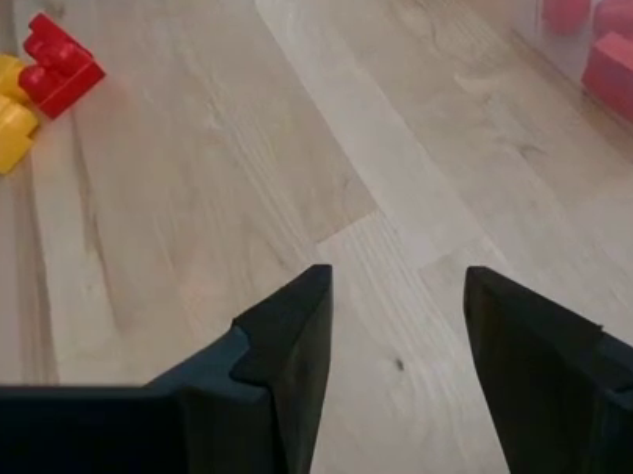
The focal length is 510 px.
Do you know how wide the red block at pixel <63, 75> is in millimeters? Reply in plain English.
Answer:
The red block at pixel <63, 75> is roughly 71mm across.
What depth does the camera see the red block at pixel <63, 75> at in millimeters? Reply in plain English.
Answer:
The picture puts the red block at pixel <63, 75> at a depth of 443mm.
